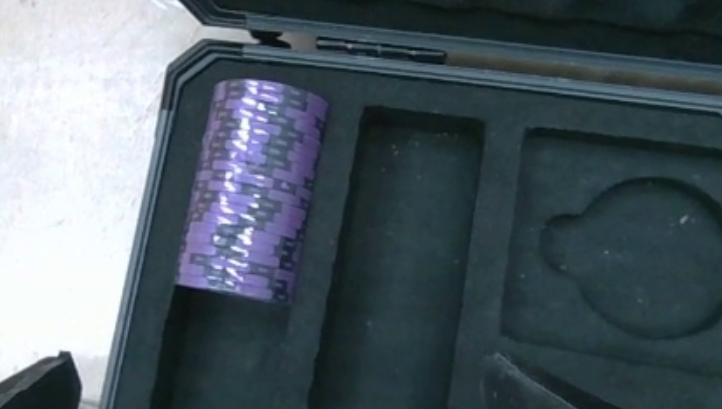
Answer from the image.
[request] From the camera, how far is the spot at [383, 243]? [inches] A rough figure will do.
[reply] 10
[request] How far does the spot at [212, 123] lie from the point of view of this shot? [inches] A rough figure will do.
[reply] 10
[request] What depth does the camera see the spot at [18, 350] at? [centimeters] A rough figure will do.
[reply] 30
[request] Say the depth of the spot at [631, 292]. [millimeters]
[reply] 255
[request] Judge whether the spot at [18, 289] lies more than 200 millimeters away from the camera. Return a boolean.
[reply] true
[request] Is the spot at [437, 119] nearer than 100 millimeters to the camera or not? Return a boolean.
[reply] false
